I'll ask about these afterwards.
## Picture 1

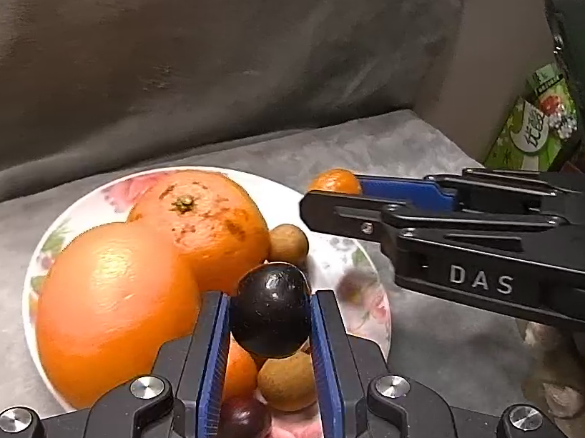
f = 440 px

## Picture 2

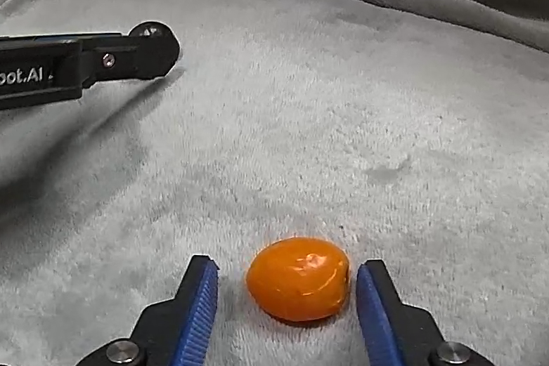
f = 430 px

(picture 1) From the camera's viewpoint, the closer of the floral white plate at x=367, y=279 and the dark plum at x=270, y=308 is the dark plum.
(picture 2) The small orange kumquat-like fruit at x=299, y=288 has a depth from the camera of 11 cm.
